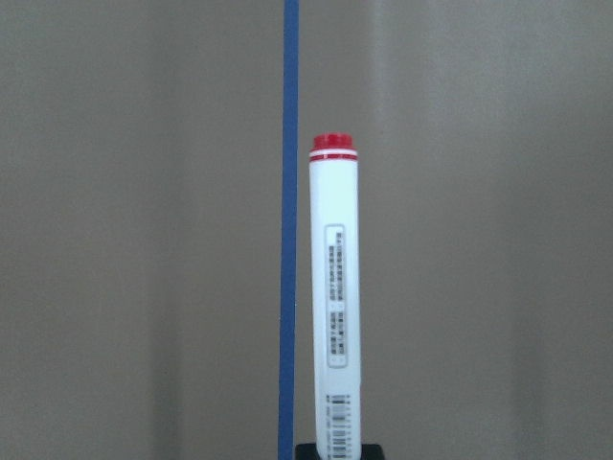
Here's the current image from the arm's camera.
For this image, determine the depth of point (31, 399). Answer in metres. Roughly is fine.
About 0.29 metres.

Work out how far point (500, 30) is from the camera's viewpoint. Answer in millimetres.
About 312 millimetres.

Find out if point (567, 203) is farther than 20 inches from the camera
No.

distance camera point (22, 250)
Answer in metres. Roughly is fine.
About 0.29 metres.

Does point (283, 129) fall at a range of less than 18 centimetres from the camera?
No.

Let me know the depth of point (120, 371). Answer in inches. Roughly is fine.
About 12 inches.

